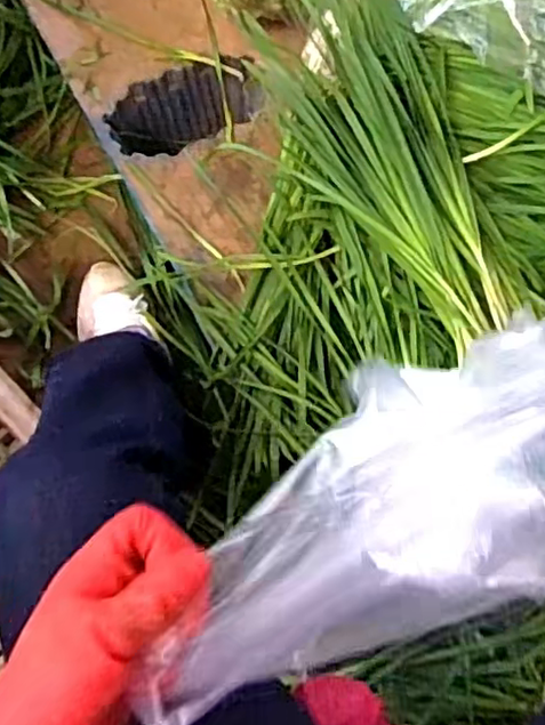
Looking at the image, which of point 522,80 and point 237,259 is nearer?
point 522,80

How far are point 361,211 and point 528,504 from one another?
406 millimetres

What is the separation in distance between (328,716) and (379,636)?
220mm

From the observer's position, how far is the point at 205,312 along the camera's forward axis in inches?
30.24

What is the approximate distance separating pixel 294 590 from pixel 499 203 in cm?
50.0

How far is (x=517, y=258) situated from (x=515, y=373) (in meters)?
0.357

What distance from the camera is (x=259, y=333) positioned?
29.28 inches

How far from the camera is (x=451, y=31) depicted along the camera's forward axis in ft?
2.198

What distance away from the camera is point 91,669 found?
339 mm

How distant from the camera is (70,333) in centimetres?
92.9

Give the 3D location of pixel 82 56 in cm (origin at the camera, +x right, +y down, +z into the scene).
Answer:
(-26.1, -42.1, 92.0)

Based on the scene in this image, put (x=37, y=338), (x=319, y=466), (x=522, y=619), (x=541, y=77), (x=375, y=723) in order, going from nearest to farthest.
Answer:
(x=319, y=466), (x=375, y=723), (x=541, y=77), (x=522, y=619), (x=37, y=338)

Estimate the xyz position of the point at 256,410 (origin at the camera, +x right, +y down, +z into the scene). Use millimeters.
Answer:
(-14, 44, 731)

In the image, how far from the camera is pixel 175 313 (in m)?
0.899

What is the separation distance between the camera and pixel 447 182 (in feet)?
2.263

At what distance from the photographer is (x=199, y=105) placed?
3.105 ft

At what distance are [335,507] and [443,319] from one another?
0.368 meters

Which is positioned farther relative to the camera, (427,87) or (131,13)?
(131,13)

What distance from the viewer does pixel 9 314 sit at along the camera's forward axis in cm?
95.1

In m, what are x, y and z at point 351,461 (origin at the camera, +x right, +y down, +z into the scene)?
(0.040, 0.047, 0.359)

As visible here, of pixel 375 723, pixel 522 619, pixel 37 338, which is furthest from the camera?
pixel 37 338

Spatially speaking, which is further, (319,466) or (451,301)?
(451,301)

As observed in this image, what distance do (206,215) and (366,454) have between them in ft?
1.773
